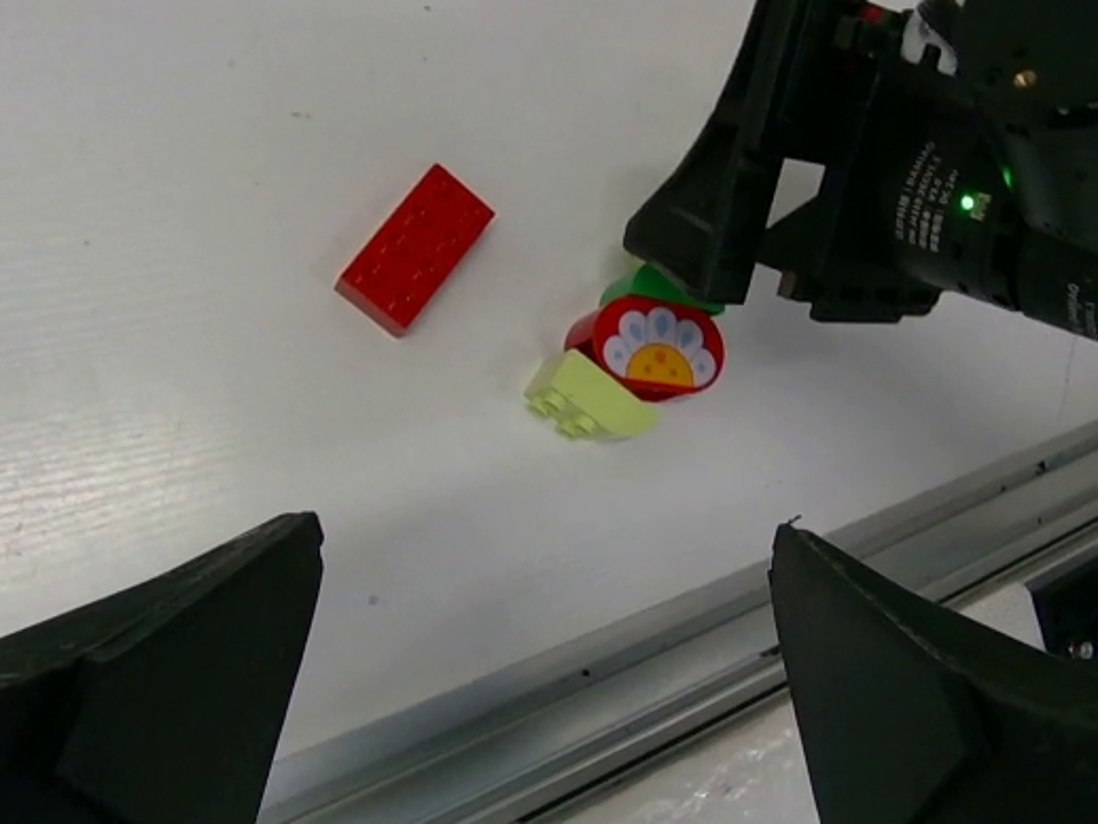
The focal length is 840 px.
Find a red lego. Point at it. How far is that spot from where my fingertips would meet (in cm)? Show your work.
Where the fingertips would meet: at (540, 539), depth ≈ 14.9 cm
Red lego: at (416, 248), depth ≈ 32.5 cm
Ahead = object depth - fingertip depth = 32.5 - 14.9 = 17.6 cm
Right of the fingertips ≈ -5.6 cm
Down from the fingertips ≈ -9.4 cm
Straight-line distance = √(ahead² + right² + down²) = √(17.6² + (-5.6)² + (-9.4)²) = 20.7 cm
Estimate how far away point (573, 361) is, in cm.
33.6
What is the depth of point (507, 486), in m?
0.352
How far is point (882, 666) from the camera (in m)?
0.094
